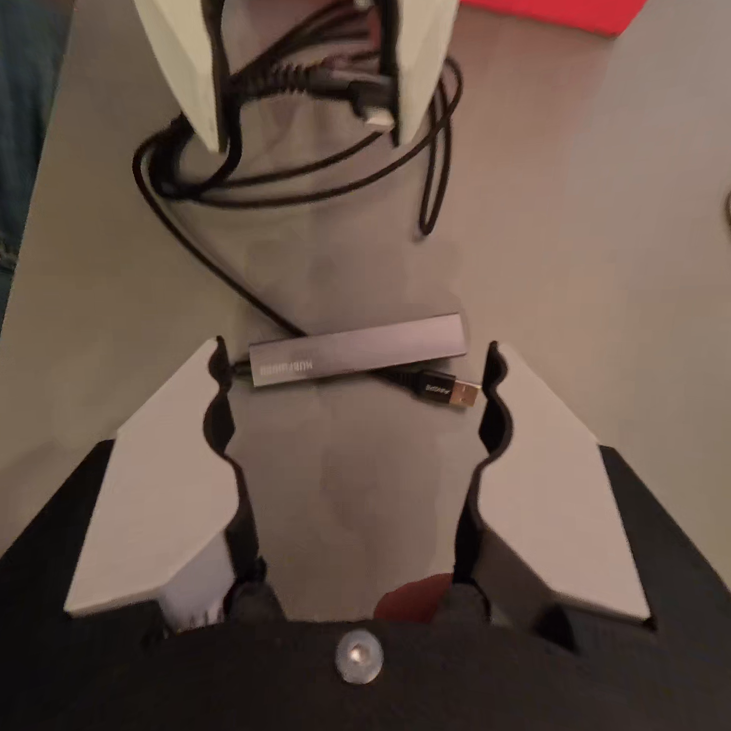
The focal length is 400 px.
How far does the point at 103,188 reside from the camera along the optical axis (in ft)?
0.73

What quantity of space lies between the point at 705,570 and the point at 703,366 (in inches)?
8.21

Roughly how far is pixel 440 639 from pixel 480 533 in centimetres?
2.2

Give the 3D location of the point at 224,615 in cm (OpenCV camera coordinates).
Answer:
(-2.6, 4.6, 7.2)

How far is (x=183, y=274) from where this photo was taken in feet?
0.70

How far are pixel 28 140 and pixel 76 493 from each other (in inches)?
12.08

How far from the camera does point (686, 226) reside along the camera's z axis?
25.2 centimetres

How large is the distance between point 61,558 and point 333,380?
14.6 cm

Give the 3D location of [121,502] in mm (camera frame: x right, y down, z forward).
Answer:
(-45, 25, 71)

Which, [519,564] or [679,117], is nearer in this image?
[519,564]

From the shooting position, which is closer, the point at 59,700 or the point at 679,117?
the point at 59,700

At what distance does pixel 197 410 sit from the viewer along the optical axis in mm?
94

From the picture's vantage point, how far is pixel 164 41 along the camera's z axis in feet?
0.35

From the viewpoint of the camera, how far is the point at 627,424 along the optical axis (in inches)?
8.26

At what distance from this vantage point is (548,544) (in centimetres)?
6.7

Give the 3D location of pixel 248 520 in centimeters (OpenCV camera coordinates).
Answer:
(-2.1, 2.8, 7.2)

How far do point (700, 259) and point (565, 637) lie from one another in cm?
27.3

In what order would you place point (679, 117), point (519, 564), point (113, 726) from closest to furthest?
point (113, 726) < point (519, 564) < point (679, 117)

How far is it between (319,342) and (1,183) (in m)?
0.23

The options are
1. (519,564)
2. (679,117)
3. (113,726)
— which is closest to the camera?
(113,726)

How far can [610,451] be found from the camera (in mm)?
87

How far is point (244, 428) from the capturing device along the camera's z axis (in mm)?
191
